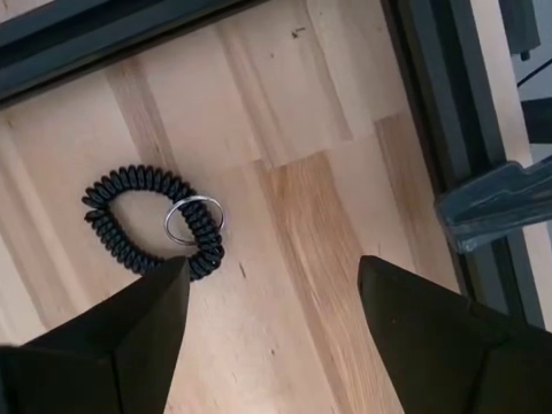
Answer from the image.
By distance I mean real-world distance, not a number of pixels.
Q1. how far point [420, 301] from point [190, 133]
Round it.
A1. roughly 4in

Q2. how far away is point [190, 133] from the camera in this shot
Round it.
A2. roughly 6in

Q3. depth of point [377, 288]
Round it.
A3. roughly 4in

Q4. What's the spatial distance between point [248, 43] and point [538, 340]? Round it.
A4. roughly 5in

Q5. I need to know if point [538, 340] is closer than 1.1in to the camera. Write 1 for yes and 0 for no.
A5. 0

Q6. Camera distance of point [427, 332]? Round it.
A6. roughly 3in

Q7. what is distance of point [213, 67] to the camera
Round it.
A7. roughly 6in

